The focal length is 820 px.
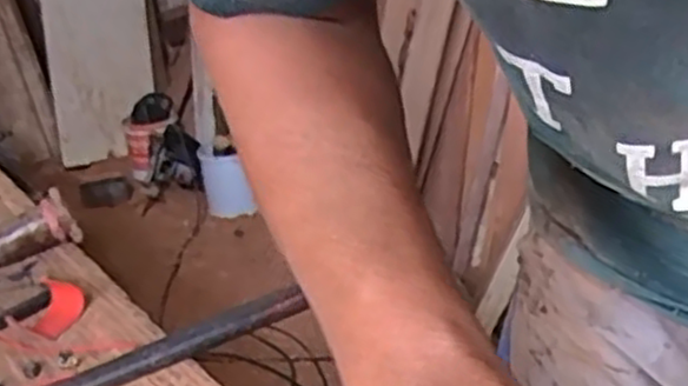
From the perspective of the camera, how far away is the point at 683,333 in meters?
0.539

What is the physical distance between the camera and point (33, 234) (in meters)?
0.794

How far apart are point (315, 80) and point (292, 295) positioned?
32.6 cm

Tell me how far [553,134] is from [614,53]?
0.307 ft

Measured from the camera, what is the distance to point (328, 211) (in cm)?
33.4

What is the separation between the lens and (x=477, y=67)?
1.911 m

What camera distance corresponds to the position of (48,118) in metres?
2.805

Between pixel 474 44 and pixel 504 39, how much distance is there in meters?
1.605

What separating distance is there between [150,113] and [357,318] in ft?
8.486

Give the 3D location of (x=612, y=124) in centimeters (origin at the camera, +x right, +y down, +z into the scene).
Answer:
(11.2, -2.8, 34.8)

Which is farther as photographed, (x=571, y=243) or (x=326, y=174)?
(x=571, y=243)

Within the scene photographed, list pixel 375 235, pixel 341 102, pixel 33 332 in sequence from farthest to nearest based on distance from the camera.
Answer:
1. pixel 33 332
2. pixel 341 102
3. pixel 375 235

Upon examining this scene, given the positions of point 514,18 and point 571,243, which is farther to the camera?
point 571,243

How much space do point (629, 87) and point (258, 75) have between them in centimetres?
16.2

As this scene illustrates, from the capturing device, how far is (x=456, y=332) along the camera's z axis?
0.292 metres

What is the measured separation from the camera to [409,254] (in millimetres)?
316

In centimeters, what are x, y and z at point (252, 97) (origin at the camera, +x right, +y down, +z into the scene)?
(-4.2, -4.4, 38.6)

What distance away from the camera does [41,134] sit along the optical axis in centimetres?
278.5

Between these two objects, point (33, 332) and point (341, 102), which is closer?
point (341, 102)

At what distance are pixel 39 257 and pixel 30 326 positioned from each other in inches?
4.46

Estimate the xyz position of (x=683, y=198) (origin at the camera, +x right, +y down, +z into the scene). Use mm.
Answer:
(158, 3, 384)

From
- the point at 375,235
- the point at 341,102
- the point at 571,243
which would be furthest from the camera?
the point at 571,243

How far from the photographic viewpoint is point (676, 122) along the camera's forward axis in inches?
13.20
